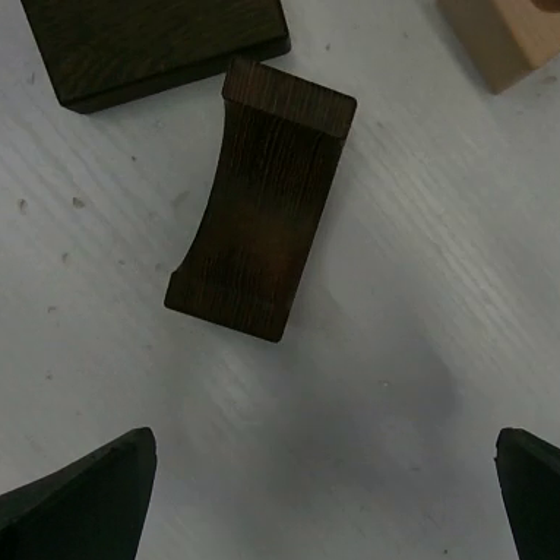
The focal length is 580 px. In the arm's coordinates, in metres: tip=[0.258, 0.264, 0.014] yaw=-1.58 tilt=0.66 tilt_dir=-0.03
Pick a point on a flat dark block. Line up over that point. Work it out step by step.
Flat dark block: at (157, 44)
Where the gripper would land: (330, 409)
Error right in the image ≈ -0.043 m
Error up in the image ≈ 0.095 m
Image right, in the arm's axes = (cos(yaw), sin(yaw)) = (cos(-1.58), sin(-1.58)) = (-0.009, -1.000)
Image up, in the arm's axes = (-sin(yaw), cos(yaw)) = (1.000, -0.009)
Move = error right · image right + error up · image up = -0.043 · (-0.009, -1.000) + 0.095 · (1.000, -0.009) = (0.095, 0.042) m
Target = tip + move = (0.258, 0.264) + (0.095, 0.042) = (0.353, 0.306) m
Distance to move = √(0.095² + 0.042²) = 0.104 m
Lined up to begin with (within 0.02 m)? 0.104 ≥ 0.02, so no
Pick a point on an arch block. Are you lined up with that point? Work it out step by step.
Arch block: at (260, 198)
Where the gripper would land: (330, 409)
Error right in the image ≈ -0.018 m
Error up in the image ≈ 0.058 m
Image right, in the arm's axes = (cos(yaw), sin(yaw)) = (cos(-1.58), sin(-1.58)) = (-0.009, -1.000)
Image up, in the arm's axes = (-sin(yaw), cos(yaw)) = (1.000, -0.009)
Move = error right · image right + error up · image up = -0.018 · (-0.009, -1.000) + 0.058 · (1.000, -0.009) = (0.058, 0.017) m
Target = tip + move = (0.258, 0.264) + (0.058, 0.017) = (0.316, 0.281) m
Distance to move = √(0.058² + 0.017²) = 0.060 m
Lined up (within 0.02 m)? 0.060 ≥ 0.02, so no
